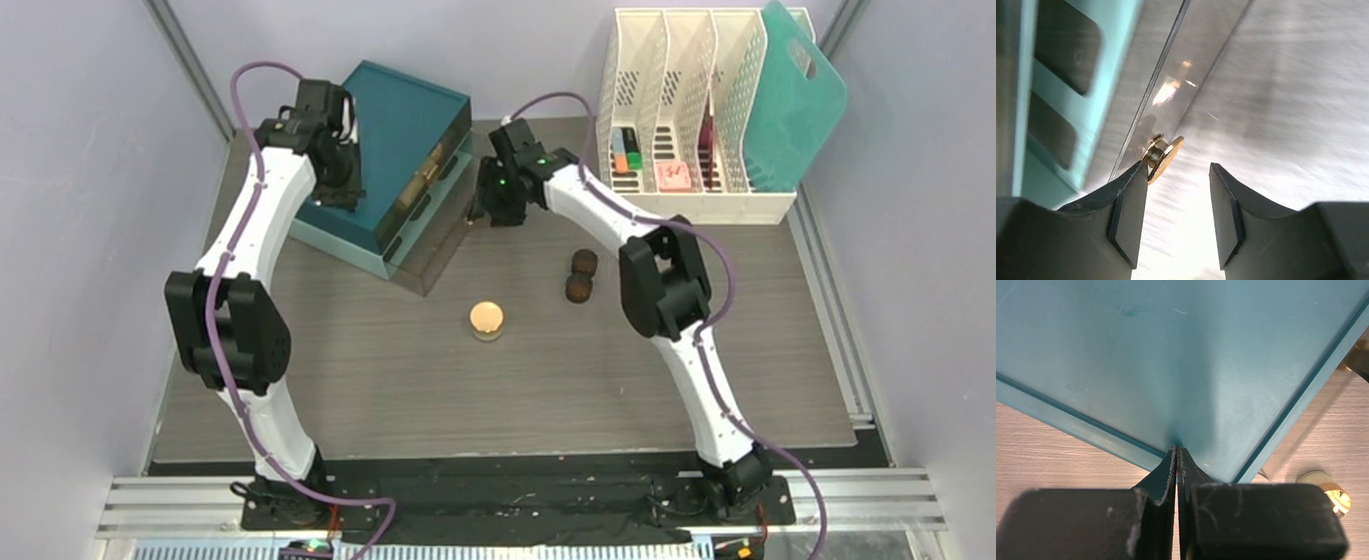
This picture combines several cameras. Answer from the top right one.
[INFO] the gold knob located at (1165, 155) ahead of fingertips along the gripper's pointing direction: 0.8 cm
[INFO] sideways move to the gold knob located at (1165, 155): 0.9 cm left
